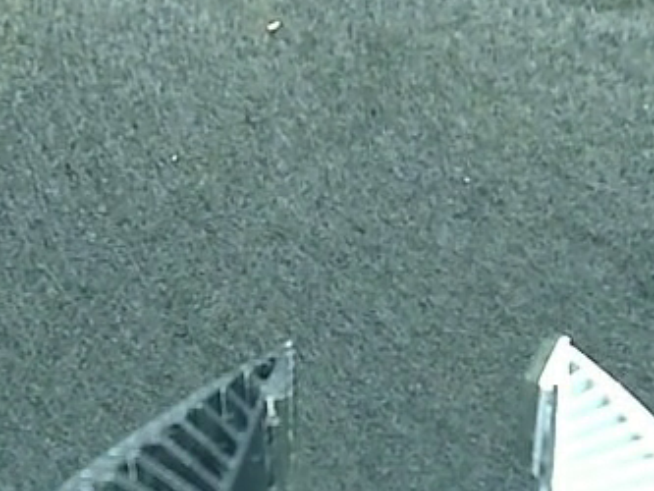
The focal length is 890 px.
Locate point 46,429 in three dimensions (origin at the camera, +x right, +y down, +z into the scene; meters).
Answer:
(-0.055, 0.036, 0.179)

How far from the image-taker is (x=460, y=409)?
162 millimetres

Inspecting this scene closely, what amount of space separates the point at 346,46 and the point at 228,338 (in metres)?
0.061

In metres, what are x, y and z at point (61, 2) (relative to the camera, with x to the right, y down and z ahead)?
(-0.055, -0.051, 0.188)

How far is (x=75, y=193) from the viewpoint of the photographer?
18.3 centimetres

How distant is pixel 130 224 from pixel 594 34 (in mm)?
97

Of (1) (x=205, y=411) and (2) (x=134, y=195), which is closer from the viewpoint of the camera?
(1) (x=205, y=411)

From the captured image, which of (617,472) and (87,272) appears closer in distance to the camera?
(617,472)

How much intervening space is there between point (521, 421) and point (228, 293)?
0.060 m

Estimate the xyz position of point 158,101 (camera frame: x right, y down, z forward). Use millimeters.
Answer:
(-34, -29, 181)

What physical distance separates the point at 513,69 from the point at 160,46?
7.1 cm

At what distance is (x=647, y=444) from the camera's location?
0.340ft

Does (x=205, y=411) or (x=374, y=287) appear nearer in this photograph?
(x=205, y=411)

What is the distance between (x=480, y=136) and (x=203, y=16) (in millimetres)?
61

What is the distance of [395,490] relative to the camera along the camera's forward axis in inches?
6.44

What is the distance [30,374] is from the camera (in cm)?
18.0

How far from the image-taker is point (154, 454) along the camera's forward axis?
0.344 feet

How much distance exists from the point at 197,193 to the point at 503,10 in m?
0.069

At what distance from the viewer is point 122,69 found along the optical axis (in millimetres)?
183

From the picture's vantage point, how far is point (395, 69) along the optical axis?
0.171 metres

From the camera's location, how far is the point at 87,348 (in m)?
0.179
